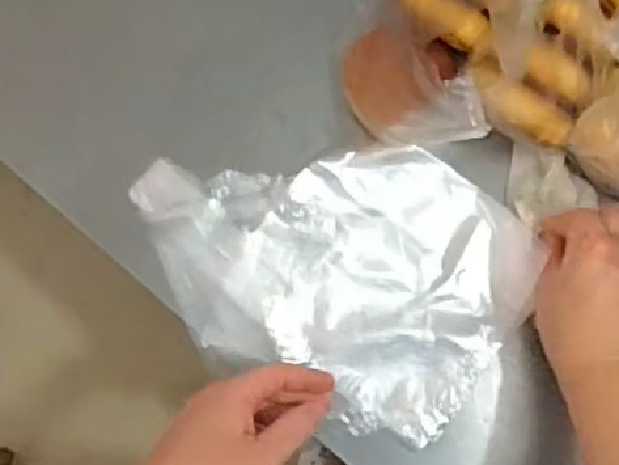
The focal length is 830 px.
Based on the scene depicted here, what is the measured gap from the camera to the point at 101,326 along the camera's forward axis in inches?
56.77

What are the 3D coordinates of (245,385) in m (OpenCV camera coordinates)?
(-0.039, 0.094, 0.501)

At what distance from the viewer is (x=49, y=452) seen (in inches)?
55.46

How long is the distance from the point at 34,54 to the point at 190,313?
0.794 ft

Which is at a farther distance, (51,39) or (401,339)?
(51,39)

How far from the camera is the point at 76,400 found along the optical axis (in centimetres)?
142.7

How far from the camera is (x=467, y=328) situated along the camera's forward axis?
574mm

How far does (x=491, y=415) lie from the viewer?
572mm

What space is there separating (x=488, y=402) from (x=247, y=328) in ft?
0.587

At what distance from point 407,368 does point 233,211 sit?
16.9 centimetres

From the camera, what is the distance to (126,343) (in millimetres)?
1439

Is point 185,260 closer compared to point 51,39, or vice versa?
point 185,260

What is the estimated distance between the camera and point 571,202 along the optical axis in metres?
0.578

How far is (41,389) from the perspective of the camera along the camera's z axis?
4.683ft

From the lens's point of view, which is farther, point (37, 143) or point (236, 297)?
point (37, 143)

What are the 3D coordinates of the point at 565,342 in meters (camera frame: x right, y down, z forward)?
(0.157, 0.068, 0.497)

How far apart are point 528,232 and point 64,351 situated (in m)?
1.068

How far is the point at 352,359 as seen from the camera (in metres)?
0.580

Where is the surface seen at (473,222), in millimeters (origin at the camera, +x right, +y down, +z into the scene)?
(117, -6, 586)

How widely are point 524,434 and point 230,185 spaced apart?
287 millimetres

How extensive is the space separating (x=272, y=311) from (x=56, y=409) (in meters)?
0.962
